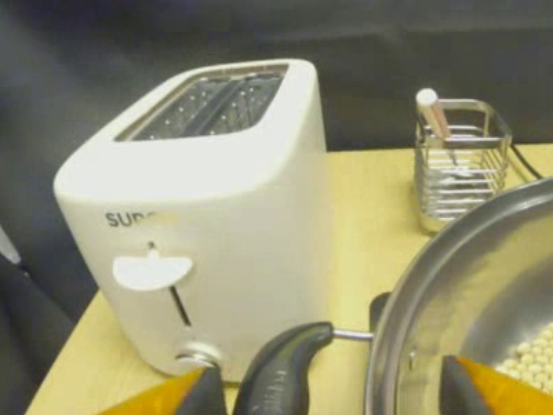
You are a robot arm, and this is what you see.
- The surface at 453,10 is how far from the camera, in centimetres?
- 42.5 cm
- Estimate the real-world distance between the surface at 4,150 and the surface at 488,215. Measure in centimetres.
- 64.5 cm
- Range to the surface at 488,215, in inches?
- 7.8 in
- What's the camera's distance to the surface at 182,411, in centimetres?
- 11.6 cm
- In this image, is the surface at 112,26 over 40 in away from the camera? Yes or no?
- no
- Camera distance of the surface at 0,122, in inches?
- 21.4 in
